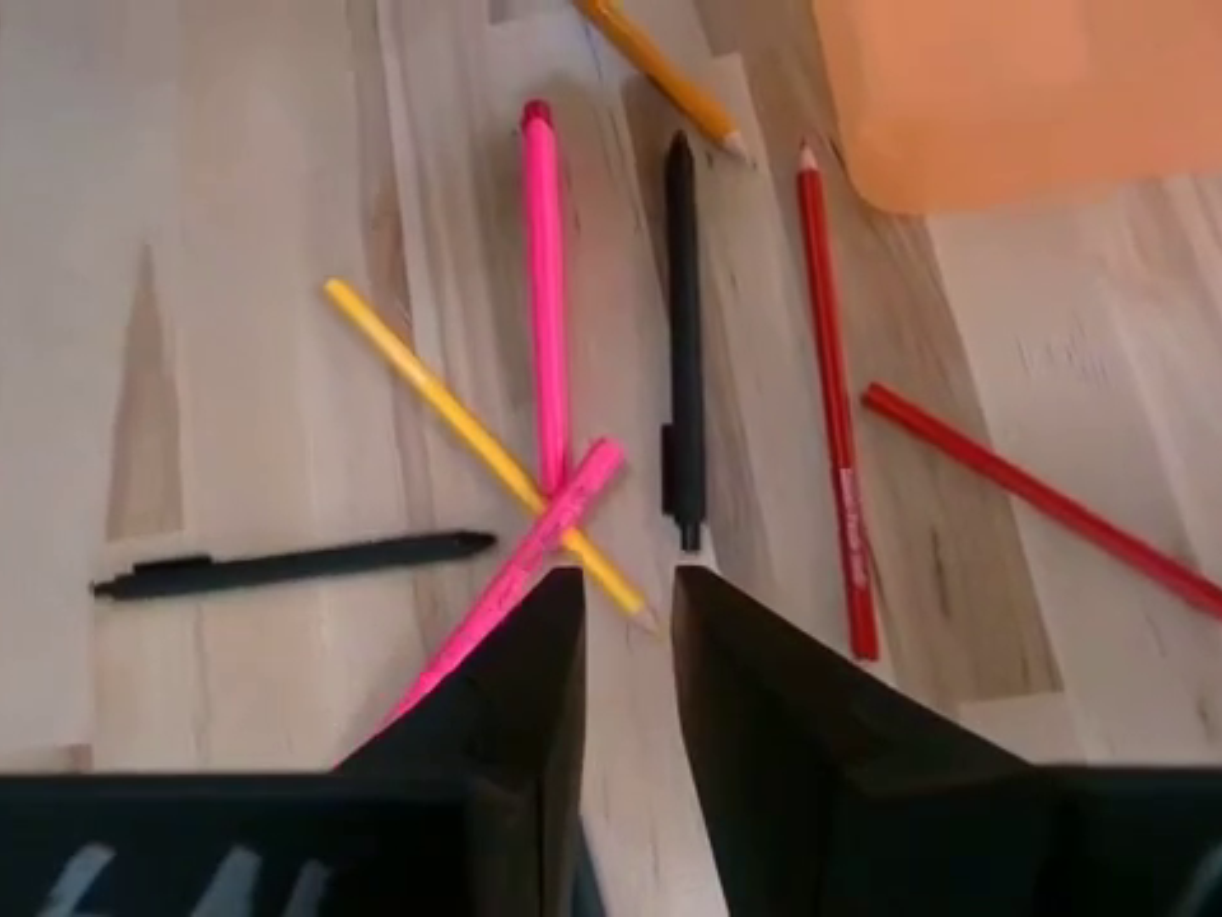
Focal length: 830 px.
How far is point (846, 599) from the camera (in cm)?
24.9
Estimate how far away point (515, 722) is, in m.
0.064
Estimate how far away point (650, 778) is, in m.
0.248
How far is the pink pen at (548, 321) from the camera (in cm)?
29.9
